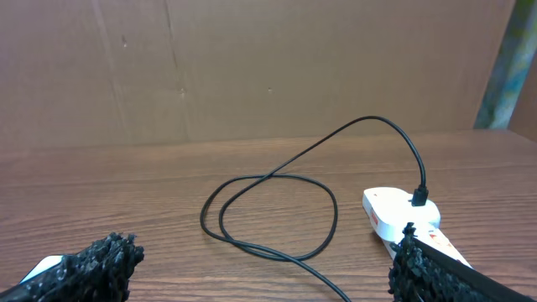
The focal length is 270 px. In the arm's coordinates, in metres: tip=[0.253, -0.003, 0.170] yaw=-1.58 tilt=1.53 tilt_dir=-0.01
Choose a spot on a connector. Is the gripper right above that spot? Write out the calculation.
Connector: pixel (420, 195)
Going straight down, the gripper lands: below the picture
Gap right in the picture ≈ 0.163 m
Gap up in the picture ≈ 0.172 m
Picture right, in the arm's axes = (cos(yaw), sin(yaw)) = (cos(-1.58), sin(-1.58)) = (-0.009, -1.000)
Picture up, in the arm's axes = (-sin(yaw), cos(yaw)) = (1.000, -0.009)
Move = gap right × picture right + gap up × picture up = 0.163 × (-0.009, -1.000) + 0.172 × (1.000, -0.009) = (0.171, -0.165) m
New position = tip + move = (0.253, -0.003) + (0.171, -0.165) = (0.424, -0.168) m
Distance to move = √(0.171² + (-0.165)²) = 0.238 m
Lined up (within 0.02 m)? 0.238 ≥ 0.02, so no
